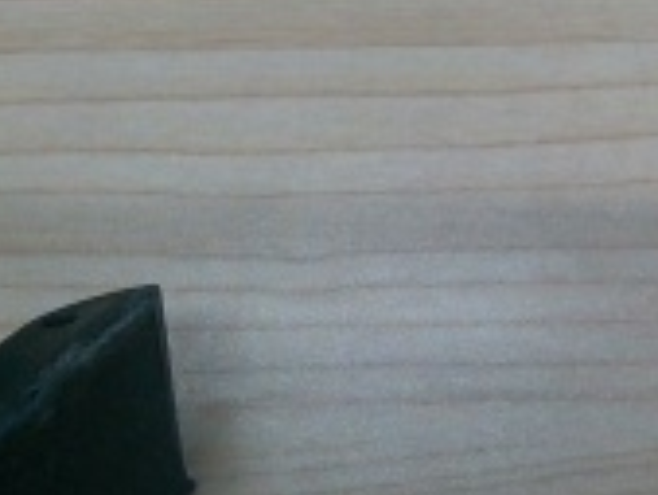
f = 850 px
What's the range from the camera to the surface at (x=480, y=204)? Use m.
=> 0.122 m
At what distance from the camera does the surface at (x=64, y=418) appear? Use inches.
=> 2.9 in
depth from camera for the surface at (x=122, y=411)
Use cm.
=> 8.1 cm
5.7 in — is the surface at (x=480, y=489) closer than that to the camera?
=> yes
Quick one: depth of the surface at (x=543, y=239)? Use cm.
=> 11.9 cm
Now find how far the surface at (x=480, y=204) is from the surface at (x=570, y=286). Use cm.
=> 1.8 cm
